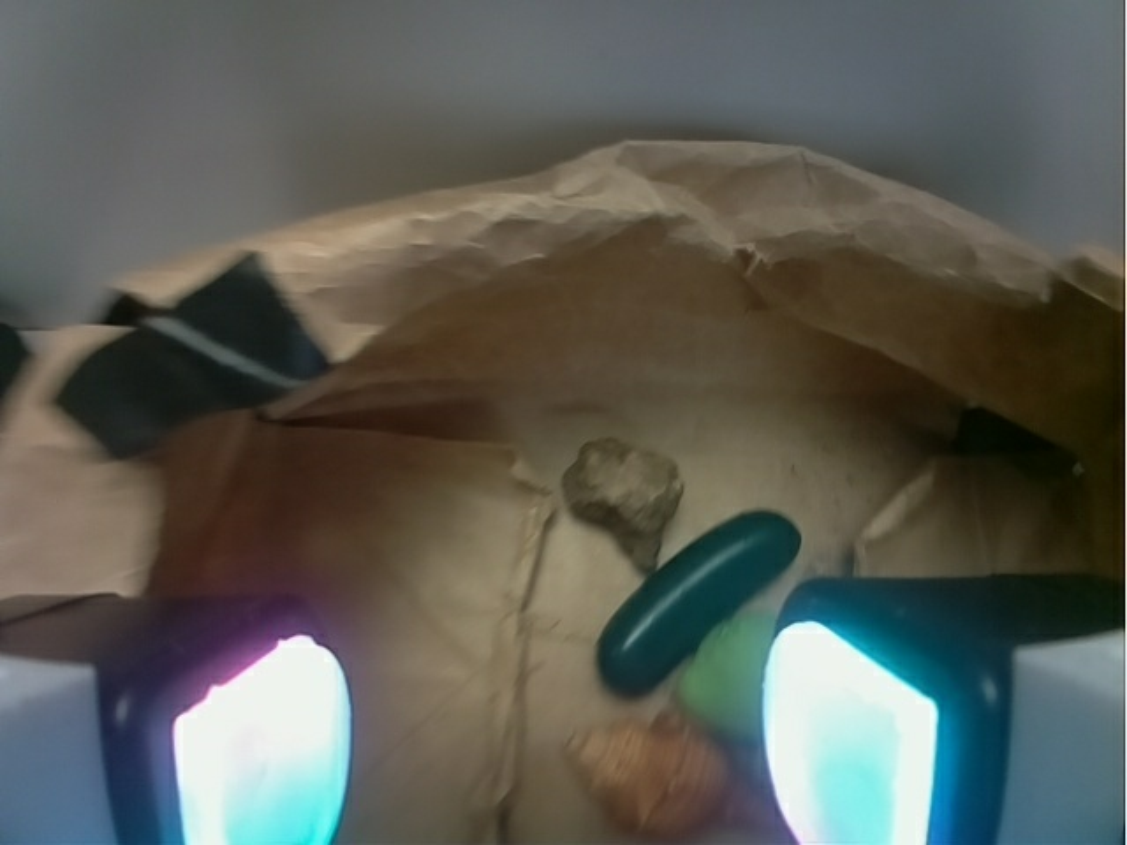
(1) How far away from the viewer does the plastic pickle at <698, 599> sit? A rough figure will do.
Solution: 17 cm
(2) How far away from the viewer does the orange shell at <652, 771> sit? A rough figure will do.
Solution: 15 cm
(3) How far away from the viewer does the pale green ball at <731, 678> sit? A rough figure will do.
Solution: 15 cm
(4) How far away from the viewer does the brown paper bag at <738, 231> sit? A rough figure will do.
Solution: 12 cm
